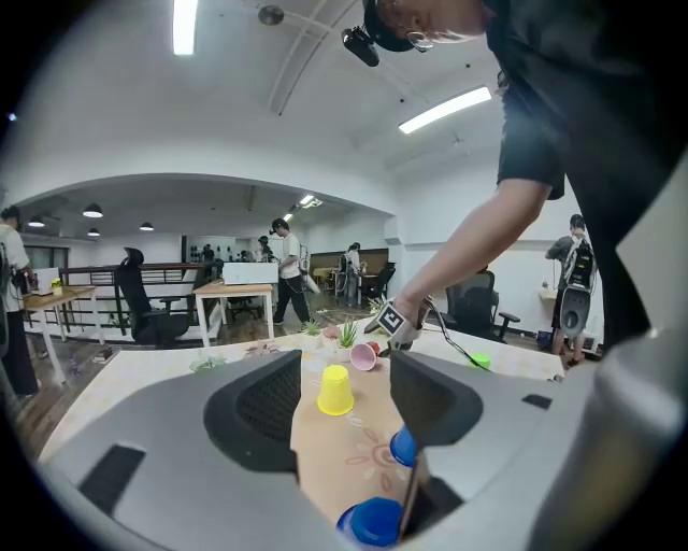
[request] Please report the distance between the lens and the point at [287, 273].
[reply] 223.1 cm
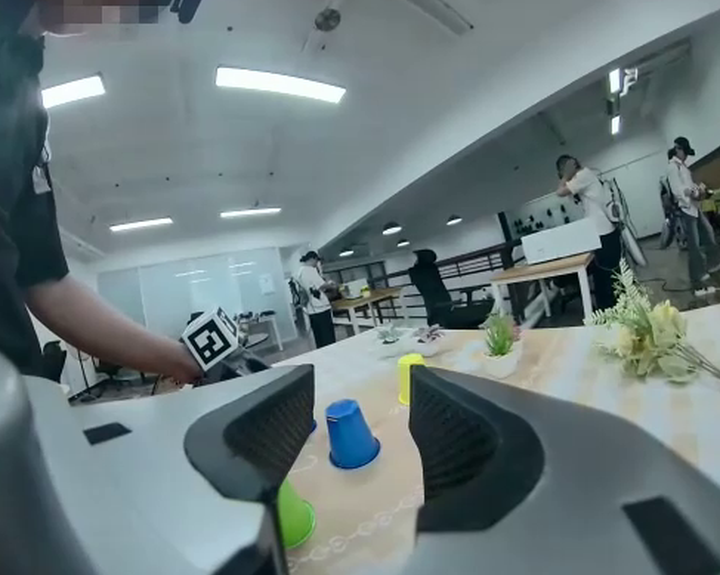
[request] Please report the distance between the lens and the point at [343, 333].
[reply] 454.5 cm
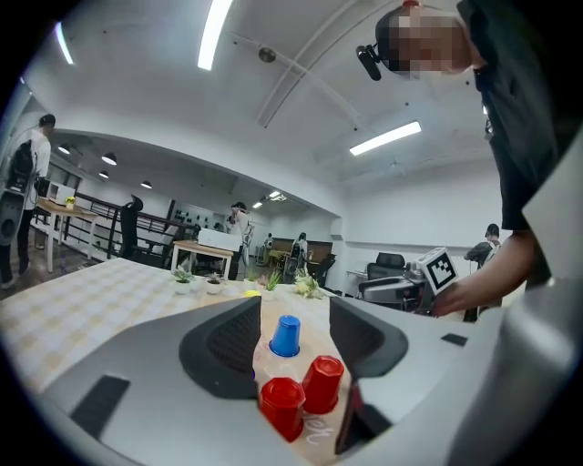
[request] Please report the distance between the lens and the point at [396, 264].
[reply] 139.9 cm
